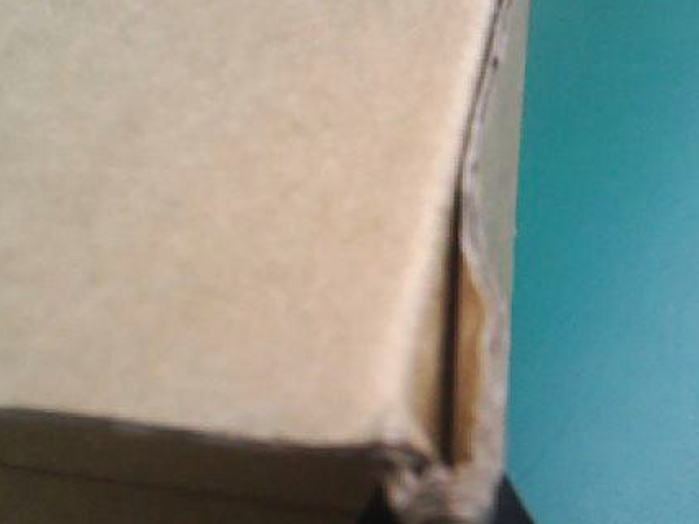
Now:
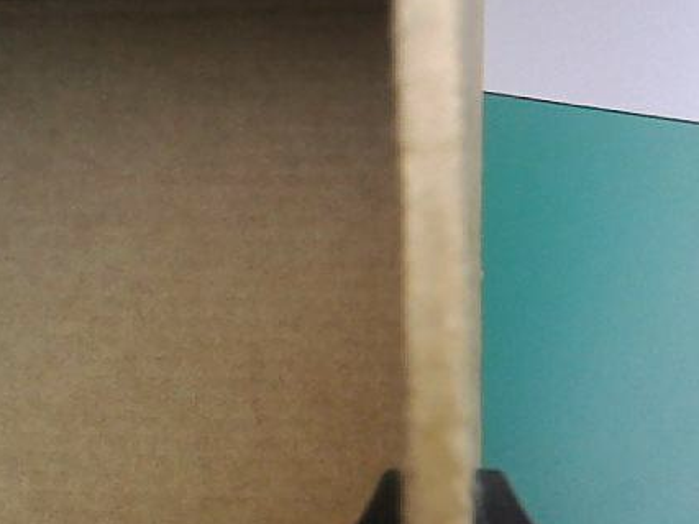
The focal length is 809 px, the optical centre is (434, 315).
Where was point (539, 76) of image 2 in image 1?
out of view
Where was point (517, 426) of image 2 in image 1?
out of view
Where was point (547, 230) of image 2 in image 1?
out of view
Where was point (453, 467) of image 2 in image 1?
moved
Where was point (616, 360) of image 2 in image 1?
out of view
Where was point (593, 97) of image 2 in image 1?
out of view
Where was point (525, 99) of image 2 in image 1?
out of view
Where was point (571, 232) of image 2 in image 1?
out of view
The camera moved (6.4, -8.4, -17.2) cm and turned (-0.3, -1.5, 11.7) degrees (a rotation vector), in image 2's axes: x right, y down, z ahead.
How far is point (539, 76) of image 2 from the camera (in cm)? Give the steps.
Same point in image 1: out of view, so can't triangulate
Estimated depth ≈ 57.2 cm
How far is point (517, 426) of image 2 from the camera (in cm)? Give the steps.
Same point in image 1: out of view, so can't triangulate
Estimated depth ≈ 44.7 cm
